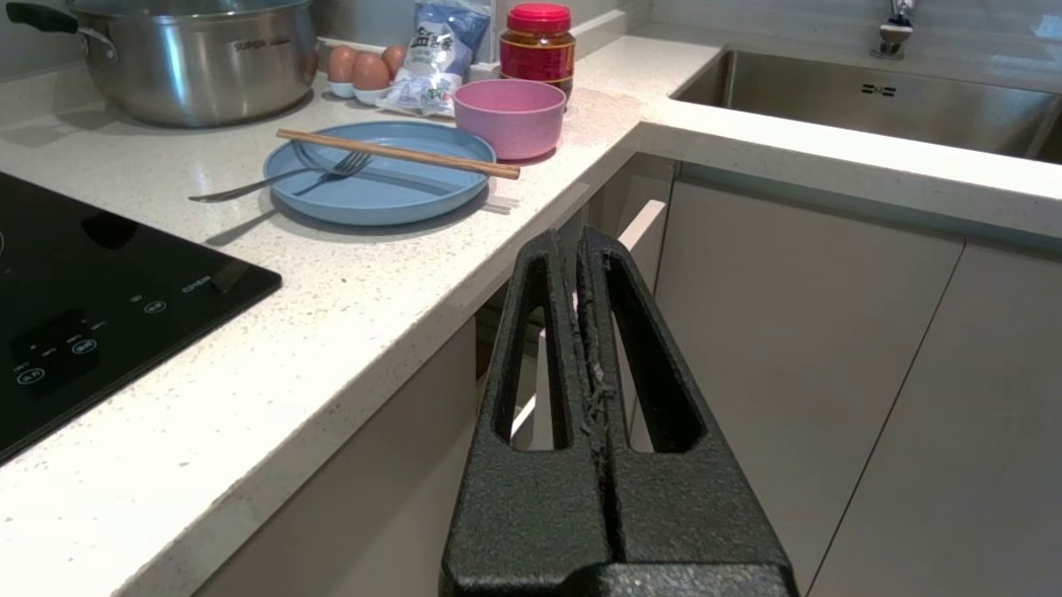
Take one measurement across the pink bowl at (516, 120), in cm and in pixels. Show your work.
Actual size ≈ 10.6 cm
Opposite edges: (455, 117), (562, 123)
Size in pixels = √((562 - 455)² + (123 - 117)²) = 107 px
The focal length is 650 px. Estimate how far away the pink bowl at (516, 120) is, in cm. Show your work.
Depth = focal length × actual size / size in pixels = 650 × 10.6 / 107 = 64.4 cm
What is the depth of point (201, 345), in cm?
39.6
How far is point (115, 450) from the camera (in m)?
0.324
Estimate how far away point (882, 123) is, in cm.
106.3
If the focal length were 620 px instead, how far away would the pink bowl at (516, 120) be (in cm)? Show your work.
Depth = focal length × actual size / size in pixels = 620 × 10.6 / 107 = 61.4 cm
